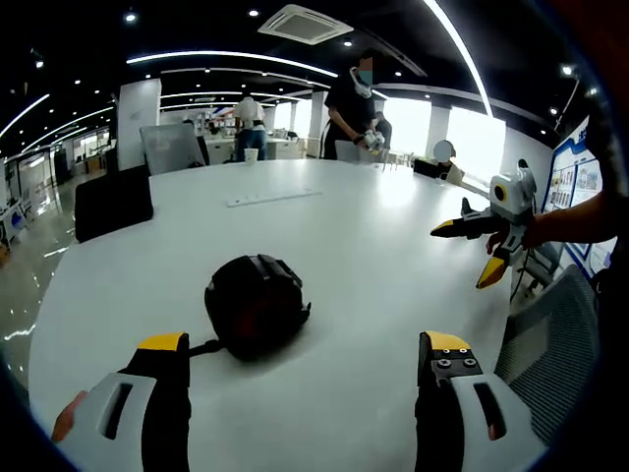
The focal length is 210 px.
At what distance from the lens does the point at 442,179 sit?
1.606 meters

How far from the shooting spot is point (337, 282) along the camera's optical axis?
283mm

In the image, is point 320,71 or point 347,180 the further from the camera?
point 320,71

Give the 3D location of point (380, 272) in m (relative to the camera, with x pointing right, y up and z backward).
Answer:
(0.112, -0.055, -0.310)

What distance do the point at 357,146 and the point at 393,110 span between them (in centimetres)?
469.4

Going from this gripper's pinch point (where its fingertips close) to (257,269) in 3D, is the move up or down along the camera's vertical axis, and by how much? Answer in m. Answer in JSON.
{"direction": "up", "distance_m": 0.034}

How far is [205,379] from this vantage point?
138 millimetres

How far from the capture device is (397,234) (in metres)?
0.441

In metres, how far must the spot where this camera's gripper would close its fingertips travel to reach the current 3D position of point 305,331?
0.100

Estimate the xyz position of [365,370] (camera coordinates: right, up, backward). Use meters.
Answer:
(0.054, -0.129, -0.168)

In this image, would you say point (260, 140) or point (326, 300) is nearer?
point (326, 300)

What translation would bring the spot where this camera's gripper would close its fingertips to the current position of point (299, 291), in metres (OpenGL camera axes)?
(-0.013, 0.012, -0.062)

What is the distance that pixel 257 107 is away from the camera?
2.157 m

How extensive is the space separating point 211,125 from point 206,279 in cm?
563.3

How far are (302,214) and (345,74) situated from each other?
4.813 ft

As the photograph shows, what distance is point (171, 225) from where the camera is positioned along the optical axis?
0.372 meters

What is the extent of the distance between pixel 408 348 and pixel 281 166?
950mm

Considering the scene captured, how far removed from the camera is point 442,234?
0.286 m

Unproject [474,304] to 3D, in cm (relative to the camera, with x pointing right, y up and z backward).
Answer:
(26.9, -10.8, -24.6)

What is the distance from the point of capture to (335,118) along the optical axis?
4.443 feet

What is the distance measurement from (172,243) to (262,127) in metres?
2.578

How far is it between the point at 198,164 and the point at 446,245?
1.305 meters

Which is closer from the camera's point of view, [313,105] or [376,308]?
[376,308]

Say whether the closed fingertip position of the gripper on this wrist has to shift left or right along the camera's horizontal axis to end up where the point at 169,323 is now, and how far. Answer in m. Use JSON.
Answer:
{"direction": "left", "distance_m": 0.163}

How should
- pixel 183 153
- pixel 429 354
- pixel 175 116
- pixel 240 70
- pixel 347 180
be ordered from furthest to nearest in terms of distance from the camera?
pixel 175 116 > pixel 240 70 > pixel 183 153 > pixel 347 180 > pixel 429 354

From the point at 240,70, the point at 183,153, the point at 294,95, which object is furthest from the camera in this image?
the point at 294,95

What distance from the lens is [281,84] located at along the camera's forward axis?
4.909 m
